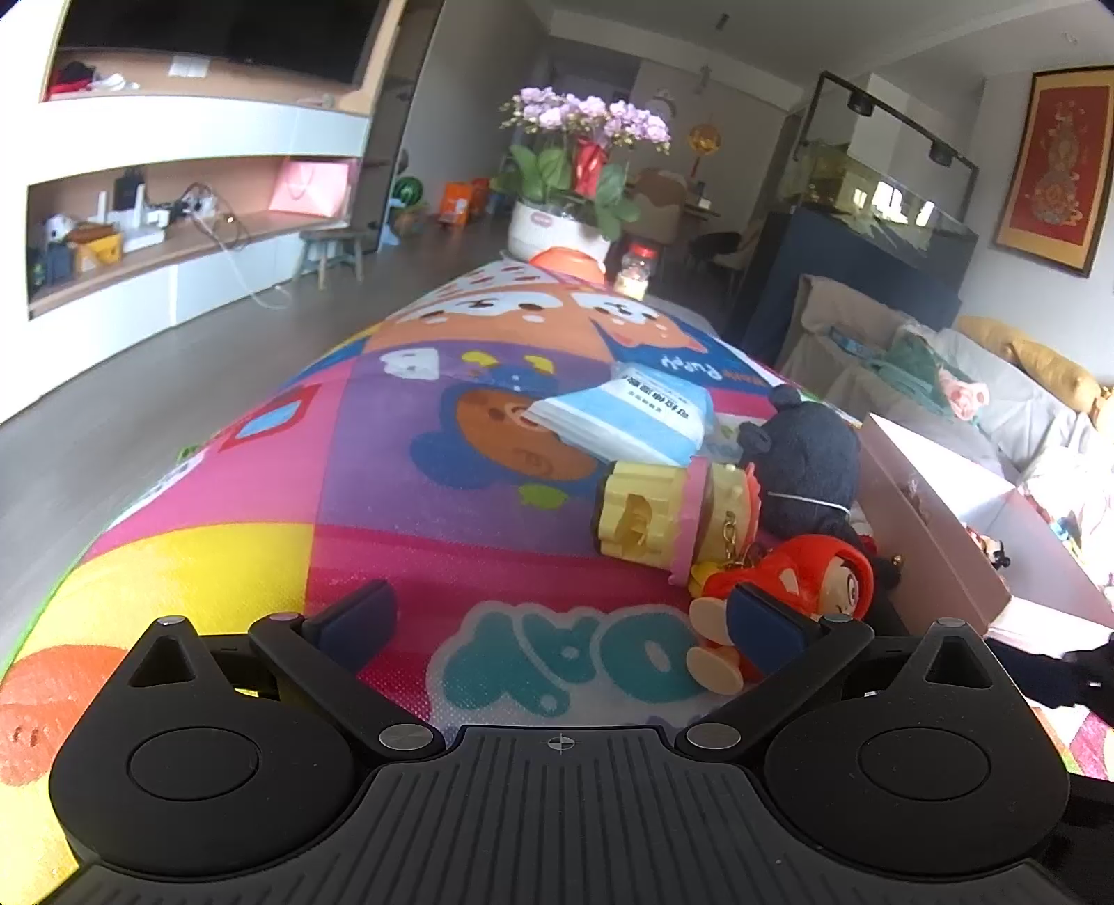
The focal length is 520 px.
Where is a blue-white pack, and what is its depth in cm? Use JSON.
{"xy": [626, 417], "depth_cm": 26.6}
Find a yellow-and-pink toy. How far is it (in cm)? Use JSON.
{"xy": [654, 515], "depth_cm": 20.1}
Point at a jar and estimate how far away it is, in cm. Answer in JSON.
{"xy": [636, 272], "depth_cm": 123.3}
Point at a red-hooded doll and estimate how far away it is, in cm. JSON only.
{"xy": [800, 578], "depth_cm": 18.1}
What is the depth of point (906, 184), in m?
2.028
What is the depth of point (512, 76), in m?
3.818
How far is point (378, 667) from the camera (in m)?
0.136
